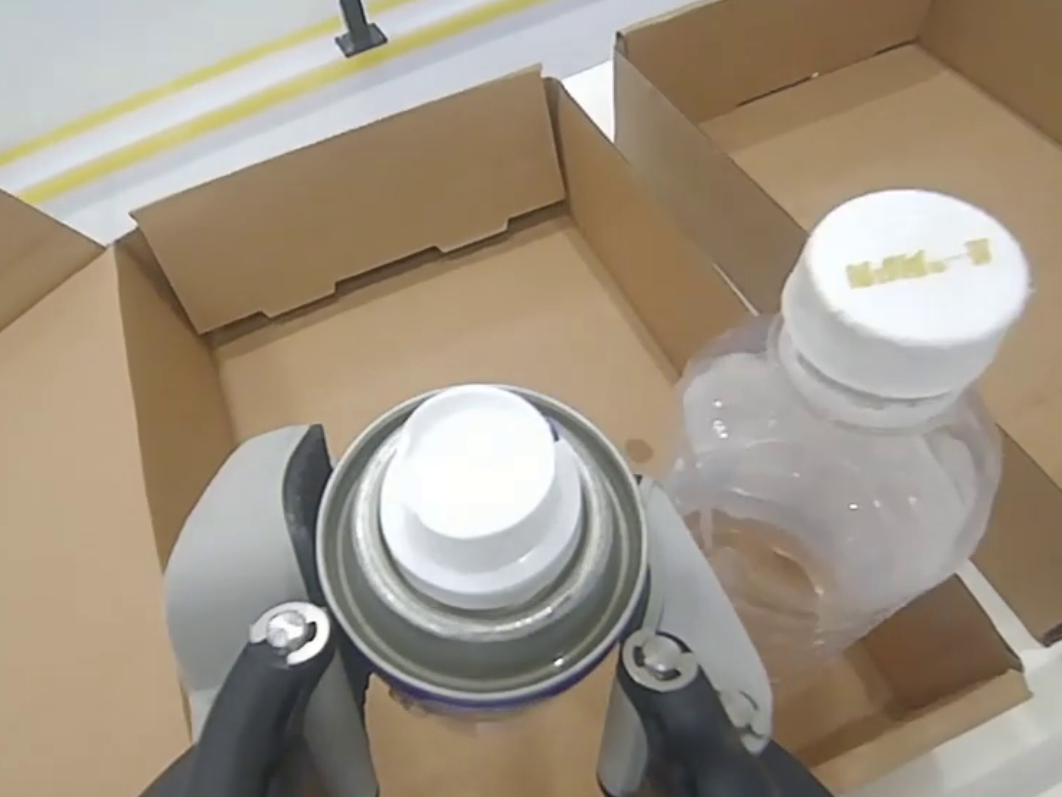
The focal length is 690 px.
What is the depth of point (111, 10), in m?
1.798
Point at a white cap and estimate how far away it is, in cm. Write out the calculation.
Position in the image: (482, 490)
Endpoints: (480, 385), (480, 608)
Apparent span = 608 − 385 = 223 px
Physical span ≈ 3.1 cm
Distance from the camera = focal length × physical span / apparent span = 690 × 3.1 / 223 = 9.6 cm
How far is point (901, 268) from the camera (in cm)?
9.2
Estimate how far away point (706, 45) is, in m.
0.350
